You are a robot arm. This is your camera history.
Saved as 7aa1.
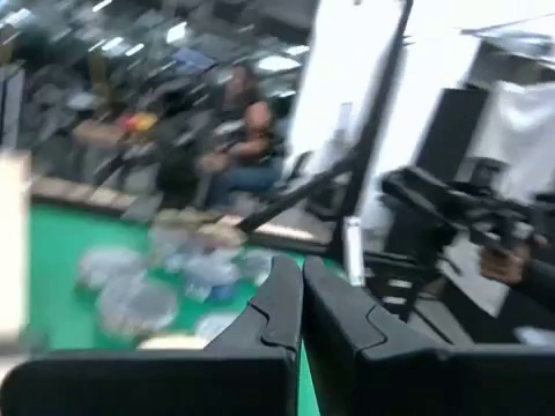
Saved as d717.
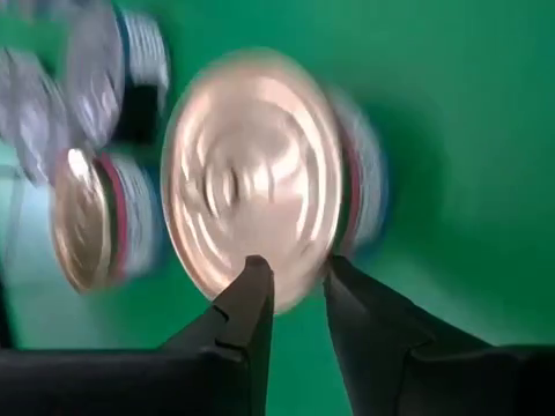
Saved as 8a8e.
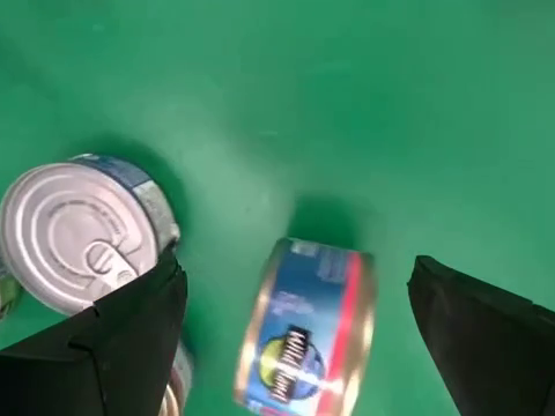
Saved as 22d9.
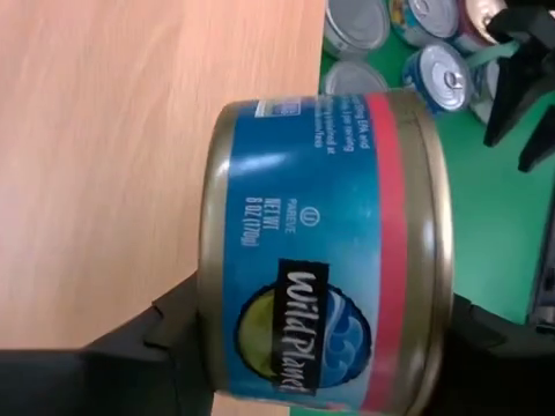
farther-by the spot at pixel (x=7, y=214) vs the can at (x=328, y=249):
0.07 meters
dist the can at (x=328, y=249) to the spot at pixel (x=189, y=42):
0.15 meters
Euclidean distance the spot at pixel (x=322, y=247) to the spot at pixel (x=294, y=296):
0.01 meters
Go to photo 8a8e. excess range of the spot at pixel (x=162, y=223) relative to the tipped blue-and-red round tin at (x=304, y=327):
0.05 meters
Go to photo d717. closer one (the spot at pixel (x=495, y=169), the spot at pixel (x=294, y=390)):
the spot at pixel (x=495, y=169)
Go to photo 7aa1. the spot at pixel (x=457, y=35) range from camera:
2.36 meters
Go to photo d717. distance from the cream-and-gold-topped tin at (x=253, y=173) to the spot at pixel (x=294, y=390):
0.11 meters
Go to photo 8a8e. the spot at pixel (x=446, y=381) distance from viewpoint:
0.09 meters
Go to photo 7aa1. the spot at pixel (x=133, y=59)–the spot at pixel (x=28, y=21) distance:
0.68 meters
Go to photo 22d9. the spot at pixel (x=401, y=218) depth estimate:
0.06 meters
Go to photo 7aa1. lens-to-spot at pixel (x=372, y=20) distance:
2.48 meters
